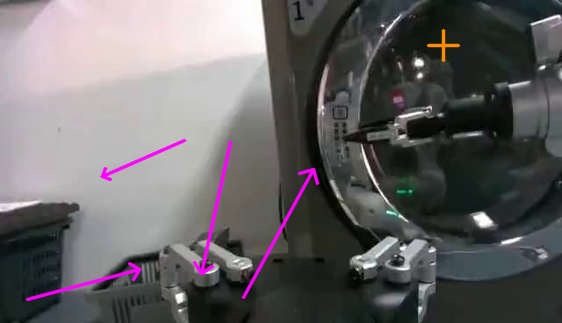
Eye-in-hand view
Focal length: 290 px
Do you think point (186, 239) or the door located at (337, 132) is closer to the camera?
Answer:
The door located at (337, 132).
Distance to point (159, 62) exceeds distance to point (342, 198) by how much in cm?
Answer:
80.8 centimetres.
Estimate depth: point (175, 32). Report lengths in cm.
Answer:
125.7 centimetres.
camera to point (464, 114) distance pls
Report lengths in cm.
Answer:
33.1 centimetres.
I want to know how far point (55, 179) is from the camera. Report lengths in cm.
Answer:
133.3 centimetres.
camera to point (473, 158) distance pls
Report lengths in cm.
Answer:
58.6 centimetres.
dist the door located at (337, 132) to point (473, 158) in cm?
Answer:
33.6 centimetres.
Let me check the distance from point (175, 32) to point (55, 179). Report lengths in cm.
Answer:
87.5 centimetres.
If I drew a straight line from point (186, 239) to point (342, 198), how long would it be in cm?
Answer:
103.8 centimetres.
